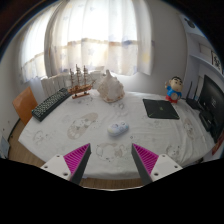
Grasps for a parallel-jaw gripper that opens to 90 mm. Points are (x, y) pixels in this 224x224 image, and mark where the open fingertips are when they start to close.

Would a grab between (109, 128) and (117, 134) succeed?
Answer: No

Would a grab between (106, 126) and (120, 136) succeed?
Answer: Yes

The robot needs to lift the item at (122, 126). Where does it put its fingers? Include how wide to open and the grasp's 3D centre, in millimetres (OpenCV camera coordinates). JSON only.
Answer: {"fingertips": [[109, 124], [124, 134]], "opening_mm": 87, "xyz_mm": [20, 78, 383]}

